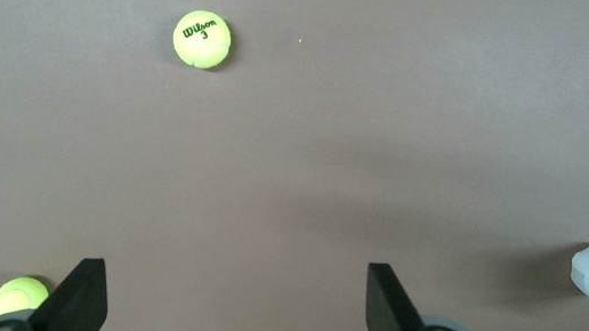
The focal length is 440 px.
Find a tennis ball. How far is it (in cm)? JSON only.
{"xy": [201, 35], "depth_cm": 51.0}
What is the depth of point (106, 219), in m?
0.595
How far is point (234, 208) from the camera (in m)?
0.594
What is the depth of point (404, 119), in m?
0.583
